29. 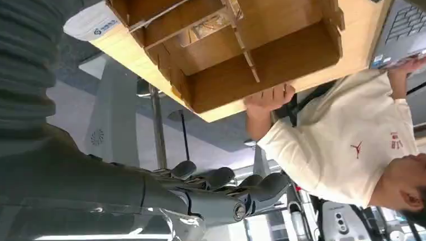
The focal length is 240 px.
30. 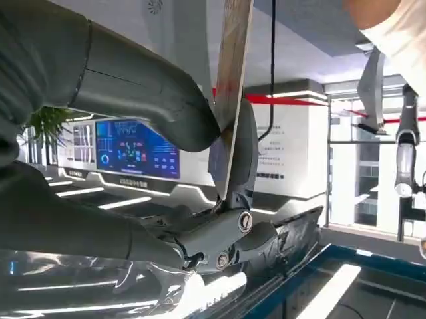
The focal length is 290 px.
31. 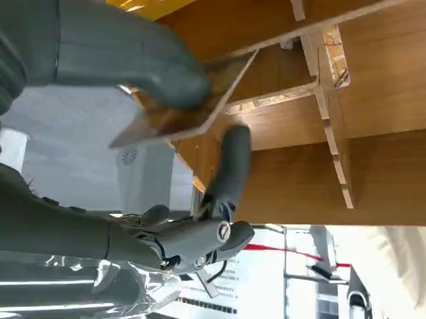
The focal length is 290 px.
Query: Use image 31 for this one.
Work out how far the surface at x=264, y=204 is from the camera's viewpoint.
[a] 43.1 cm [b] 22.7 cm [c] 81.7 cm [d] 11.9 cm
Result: b
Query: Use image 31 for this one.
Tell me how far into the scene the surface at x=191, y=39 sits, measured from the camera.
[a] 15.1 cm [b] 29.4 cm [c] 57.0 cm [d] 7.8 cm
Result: a
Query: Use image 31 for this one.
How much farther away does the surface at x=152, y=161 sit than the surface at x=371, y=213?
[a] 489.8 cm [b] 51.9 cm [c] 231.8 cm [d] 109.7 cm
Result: d
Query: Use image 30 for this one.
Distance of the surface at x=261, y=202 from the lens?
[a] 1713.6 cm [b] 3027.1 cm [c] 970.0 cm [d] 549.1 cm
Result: d
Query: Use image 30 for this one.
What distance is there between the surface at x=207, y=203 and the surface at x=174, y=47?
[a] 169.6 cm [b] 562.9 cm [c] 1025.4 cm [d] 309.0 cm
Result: b
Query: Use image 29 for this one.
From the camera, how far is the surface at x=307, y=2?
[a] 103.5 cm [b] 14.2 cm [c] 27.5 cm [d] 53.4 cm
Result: c
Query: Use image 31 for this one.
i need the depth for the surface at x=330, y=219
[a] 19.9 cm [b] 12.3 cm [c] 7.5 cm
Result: a
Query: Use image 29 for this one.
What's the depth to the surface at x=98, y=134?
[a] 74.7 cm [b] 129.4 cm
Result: b
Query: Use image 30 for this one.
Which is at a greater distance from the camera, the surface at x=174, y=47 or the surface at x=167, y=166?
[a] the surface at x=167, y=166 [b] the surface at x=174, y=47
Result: a
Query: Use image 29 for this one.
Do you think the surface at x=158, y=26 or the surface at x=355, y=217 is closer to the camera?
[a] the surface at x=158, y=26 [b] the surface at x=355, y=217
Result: a
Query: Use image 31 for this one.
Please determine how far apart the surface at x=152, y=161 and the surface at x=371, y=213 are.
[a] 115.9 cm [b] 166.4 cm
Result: a
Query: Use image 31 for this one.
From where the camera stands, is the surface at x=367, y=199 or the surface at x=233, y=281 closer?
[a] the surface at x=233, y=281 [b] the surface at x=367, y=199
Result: b
